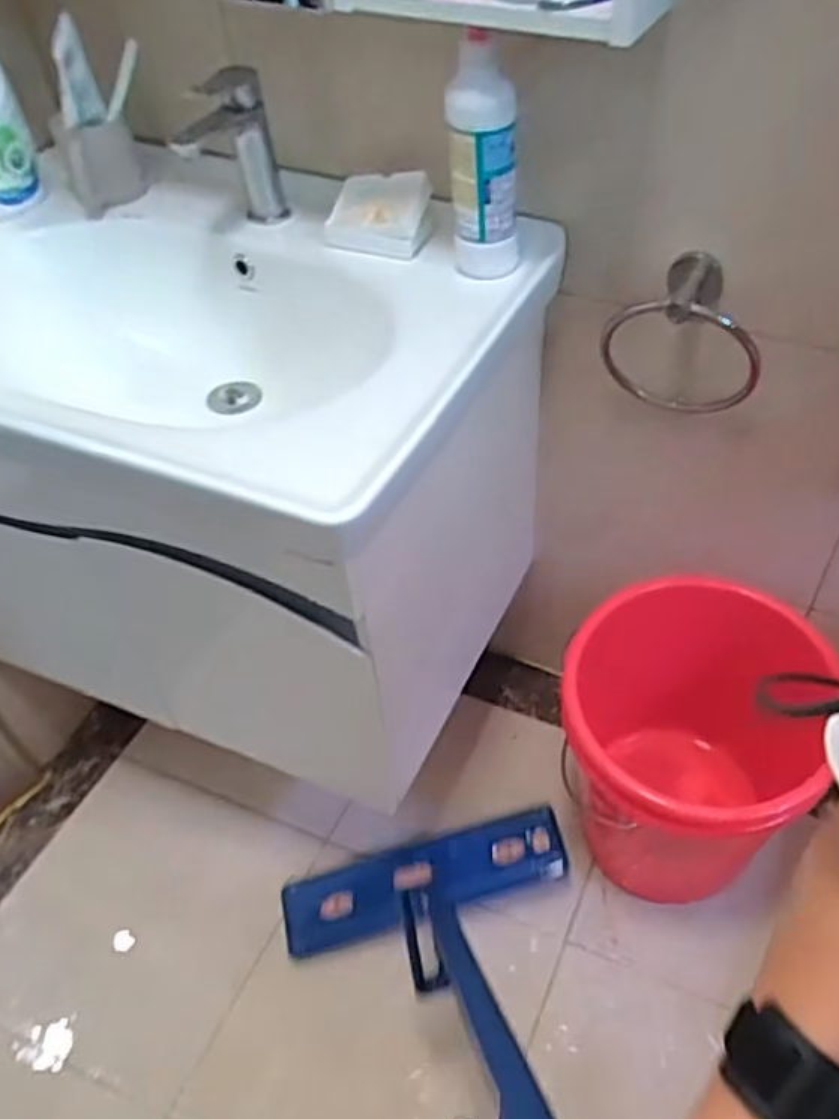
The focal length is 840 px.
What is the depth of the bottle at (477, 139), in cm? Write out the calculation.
Edge pixels: (478, 30), (481, 279)
True size ≈ 25.7 cm
Size in pixels = √((481 − 478)² + (279 − 30)²) = 249 px
Depth = focal length × true size ÷ size in pixels = 840 × 25.7 ÷ 249 = 86.7 cm
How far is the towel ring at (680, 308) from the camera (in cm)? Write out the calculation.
Edge pixels: (674, 260), (739, 406)
True size ≈ 18.6 cm
Size in pixels = √((739 − 674)² + (406 − 260)²) = 160 px
Depth = focal length × true size ÷ size in pixels = 840 × 18.6 ÷ 160 = 97.7 cm
